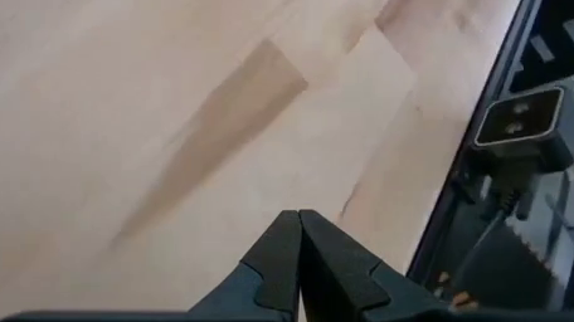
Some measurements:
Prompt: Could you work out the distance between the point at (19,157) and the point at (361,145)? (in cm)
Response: ~15.4cm

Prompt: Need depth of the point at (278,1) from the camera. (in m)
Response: ~0.205m

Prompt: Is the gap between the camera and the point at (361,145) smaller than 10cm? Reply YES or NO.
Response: NO

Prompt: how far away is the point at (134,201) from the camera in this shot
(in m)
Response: ~0.147m

